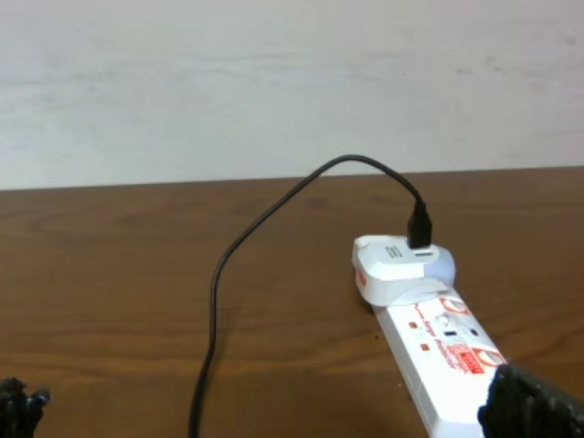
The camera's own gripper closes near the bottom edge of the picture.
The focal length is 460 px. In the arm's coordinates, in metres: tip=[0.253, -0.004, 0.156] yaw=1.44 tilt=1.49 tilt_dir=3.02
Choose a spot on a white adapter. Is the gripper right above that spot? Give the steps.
White adapter: at (448, 357)
Going straight down, the gripper lands: below the image
Gap right in the image ≈ 0.125 m
Gap up in the image ≈ 0.159 m
Image right, in the arm's axes = (cos(yaw), sin(yaw)) = (cos(1.44), sin(1.44)) = (0.130, 0.991)
Image up, in the arm's axes = (-sin(yaw), cos(yaw)) = (-0.991, 0.130)
Move = gap right · image right + gap up · image up = 0.125 · (0.130, 0.991) + 0.159 · (-0.991, 0.130) = (-0.141, 0.145) m
New position = tip + move = (0.253, -0.004) + (-0.141, 0.145) = (0.112, 0.141) m
Distance to move = √((-0.141)² + 0.145²) = 0.202 m
Lined up (within 0.02 m)? 0.202 ≥ 0.02, so no
